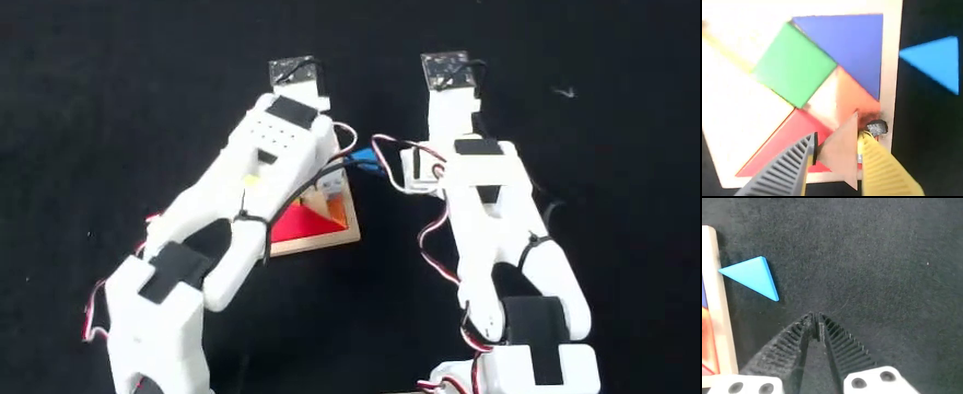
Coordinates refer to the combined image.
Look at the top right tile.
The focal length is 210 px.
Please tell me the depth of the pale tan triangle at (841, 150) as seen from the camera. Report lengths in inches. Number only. 4.2
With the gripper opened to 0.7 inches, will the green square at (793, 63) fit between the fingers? no
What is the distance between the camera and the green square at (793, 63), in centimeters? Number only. 11.9
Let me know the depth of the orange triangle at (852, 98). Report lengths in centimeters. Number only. 12.6
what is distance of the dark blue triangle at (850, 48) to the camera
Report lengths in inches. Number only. 4.4
